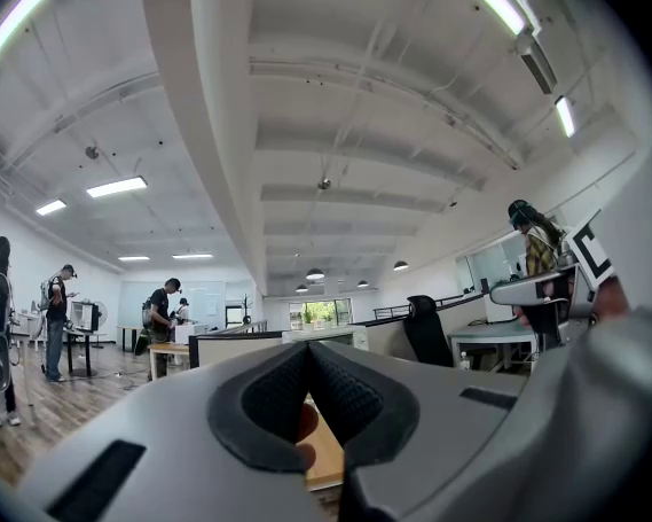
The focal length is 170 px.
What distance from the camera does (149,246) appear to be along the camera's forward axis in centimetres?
405.4

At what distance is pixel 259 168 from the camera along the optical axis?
2868 millimetres

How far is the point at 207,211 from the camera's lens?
3.64 meters

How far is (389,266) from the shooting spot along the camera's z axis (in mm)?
6549

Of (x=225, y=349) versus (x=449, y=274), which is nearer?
(x=225, y=349)

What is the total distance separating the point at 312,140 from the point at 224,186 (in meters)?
1.99

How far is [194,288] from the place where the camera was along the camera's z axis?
4511 mm

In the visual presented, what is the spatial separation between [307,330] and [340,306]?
5496 millimetres

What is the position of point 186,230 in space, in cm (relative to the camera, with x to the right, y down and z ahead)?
(-408.7, -91.9, 410.6)

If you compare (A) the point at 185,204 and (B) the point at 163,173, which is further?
(A) the point at 185,204

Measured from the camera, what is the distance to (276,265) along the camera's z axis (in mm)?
5985

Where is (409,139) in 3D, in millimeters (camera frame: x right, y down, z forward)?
(1530, -2132, 2584)

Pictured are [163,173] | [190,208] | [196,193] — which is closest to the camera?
[163,173]

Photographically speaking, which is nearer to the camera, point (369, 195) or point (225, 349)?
point (225, 349)

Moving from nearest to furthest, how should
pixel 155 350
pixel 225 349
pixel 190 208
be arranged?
pixel 225 349
pixel 155 350
pixel 190 208

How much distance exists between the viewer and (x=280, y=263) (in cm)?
603.3

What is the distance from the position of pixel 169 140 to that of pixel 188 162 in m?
0.54

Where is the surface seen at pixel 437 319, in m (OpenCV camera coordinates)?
(0.936, 0.485, 1.308)

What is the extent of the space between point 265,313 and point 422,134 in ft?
20.92

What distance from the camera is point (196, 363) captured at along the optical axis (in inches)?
31.77

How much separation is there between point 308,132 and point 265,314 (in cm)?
541.6

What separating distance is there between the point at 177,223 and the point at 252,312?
3.43m

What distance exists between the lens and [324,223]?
16.825 feet
